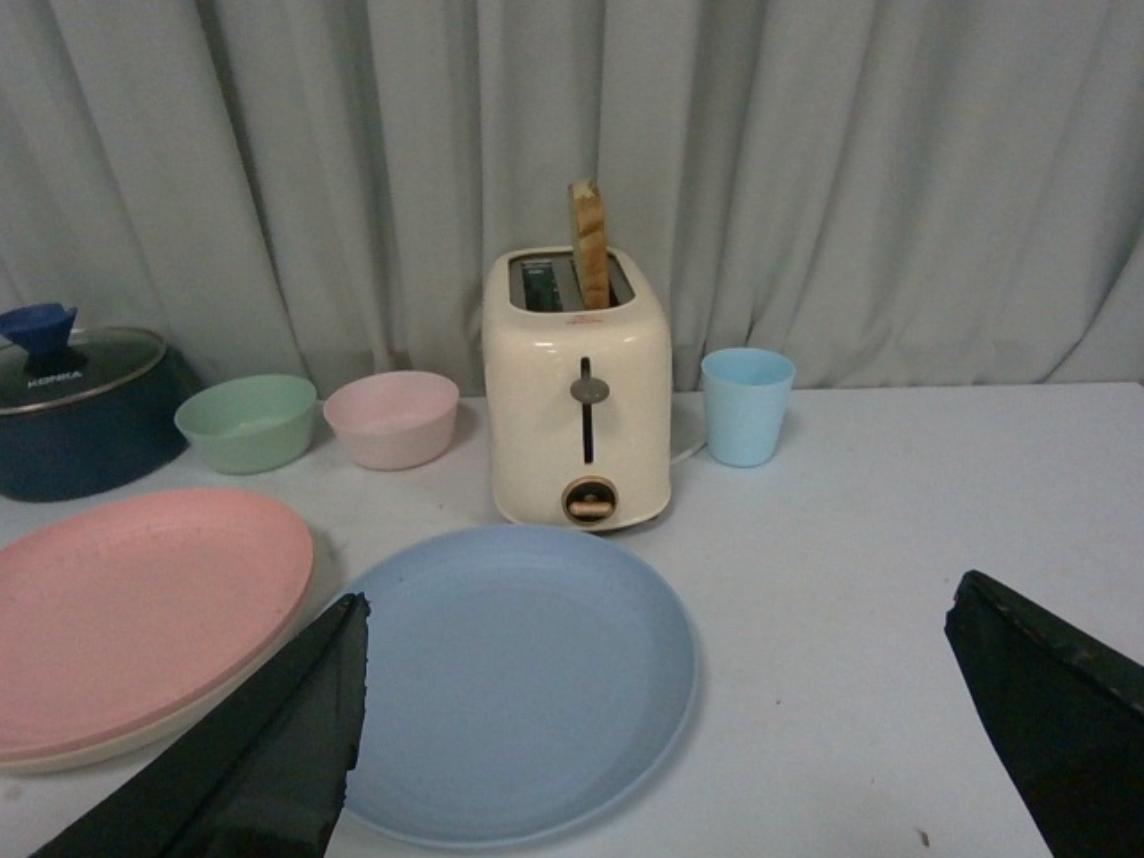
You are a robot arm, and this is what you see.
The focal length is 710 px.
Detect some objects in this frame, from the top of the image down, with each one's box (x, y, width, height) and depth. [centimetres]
1. bread slice: [568, 179, 42, 130]; 50.3 cm
2. cream toaster: [483, 247, 189, 284]; 45.8 cm
3. dark blue pot: [0, 329, 200, 173]; 58.3 cm
4. light blue cup: [701, 347, 94, 121]; 58.0 cm
5. pink bowl: [324, 372, 135, 98]; 69.2 cm
6. green bowl: [173, 374, 143, 100]; 69.3 cm
7. pink plate: [0, 488, 313, 282]; 46.9 cm
8. blue plate: [347, 526, 350, 323]; 41.9 cm

